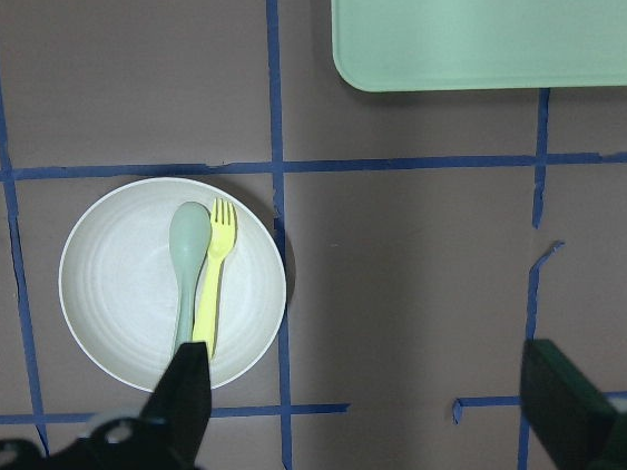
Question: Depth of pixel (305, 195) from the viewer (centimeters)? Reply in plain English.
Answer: The camera is separated from pixel (305, 195) by 46.8cm.

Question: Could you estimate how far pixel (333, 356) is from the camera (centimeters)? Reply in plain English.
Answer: The range from the camera to pixel (333, 356) is 50.0cm.

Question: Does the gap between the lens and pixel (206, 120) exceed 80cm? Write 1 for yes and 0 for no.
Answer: 0

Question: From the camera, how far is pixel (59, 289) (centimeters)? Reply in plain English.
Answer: The estimated depth of pixel (59, 289) from the camera is 48.5cm.

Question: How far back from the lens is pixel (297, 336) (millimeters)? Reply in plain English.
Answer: From the lens, pixel (297, 336) is about 496mm away.

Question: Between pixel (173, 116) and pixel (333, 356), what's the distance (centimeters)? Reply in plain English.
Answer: The distance separating pixel (173, 116) and pixel (333, 356) is roughly 26.5cm.

